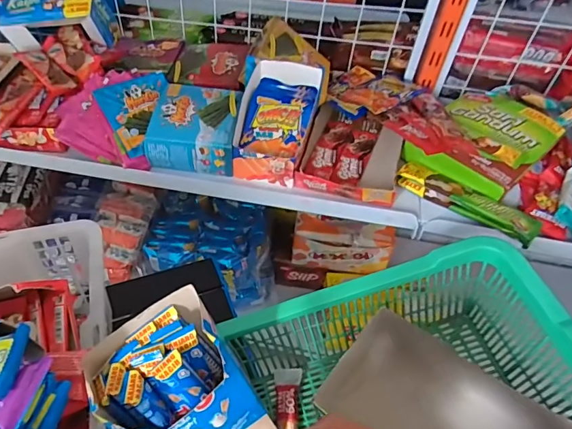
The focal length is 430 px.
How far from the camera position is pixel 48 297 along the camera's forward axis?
40.0 cm

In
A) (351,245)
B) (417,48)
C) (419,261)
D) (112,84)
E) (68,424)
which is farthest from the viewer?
(351,245)

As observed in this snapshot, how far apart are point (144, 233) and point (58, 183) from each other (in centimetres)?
24.9

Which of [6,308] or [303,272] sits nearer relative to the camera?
[6,308]

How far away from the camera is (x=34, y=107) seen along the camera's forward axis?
649 millimetres

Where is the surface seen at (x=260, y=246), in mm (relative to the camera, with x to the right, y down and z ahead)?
(-49, 60, 811)

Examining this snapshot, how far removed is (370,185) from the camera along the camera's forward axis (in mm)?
637

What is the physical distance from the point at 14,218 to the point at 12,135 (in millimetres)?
207

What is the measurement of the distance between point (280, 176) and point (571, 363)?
1.284ft

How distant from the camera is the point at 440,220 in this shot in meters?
0.624

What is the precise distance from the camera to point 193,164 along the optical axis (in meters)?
0.629

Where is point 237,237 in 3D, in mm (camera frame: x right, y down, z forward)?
(-93, 43, 813)

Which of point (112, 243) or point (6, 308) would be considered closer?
point (6, 308)

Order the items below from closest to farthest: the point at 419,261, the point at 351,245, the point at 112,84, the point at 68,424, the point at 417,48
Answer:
the point at 68,424, the point at 419,261, the point at 112,84, the point at 417,48, the point at 351,245

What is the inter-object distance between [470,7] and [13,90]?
732mm

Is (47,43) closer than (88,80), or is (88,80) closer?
(88,80)

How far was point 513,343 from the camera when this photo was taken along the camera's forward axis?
0.472m

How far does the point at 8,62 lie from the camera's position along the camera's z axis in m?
0.708

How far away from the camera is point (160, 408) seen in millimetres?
367

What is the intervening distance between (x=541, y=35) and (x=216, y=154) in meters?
0.527

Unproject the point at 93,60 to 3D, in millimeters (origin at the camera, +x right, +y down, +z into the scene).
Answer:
(-315, -252, 679)

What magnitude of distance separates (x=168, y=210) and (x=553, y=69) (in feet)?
2.320

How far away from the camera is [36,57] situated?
27.74 inches
